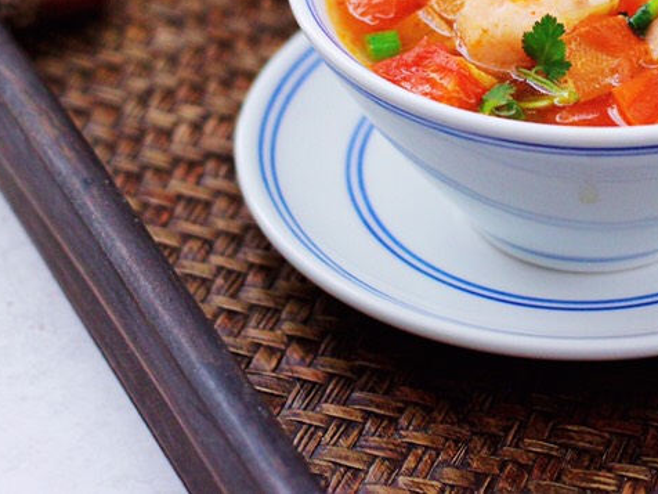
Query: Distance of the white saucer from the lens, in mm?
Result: 510 millimeters
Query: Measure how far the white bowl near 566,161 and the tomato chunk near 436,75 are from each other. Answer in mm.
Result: 37 millimeters
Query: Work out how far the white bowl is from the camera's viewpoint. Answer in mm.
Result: 476 millimeters
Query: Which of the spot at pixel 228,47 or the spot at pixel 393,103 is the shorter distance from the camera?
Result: The spot at pixel 393,103
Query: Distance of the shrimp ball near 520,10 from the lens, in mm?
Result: 503 millimeters
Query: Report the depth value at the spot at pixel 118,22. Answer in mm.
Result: 627 millimeters
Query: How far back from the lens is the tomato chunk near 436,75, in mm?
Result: 496 millimeters
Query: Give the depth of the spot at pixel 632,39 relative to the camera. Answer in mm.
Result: 510 millimeters
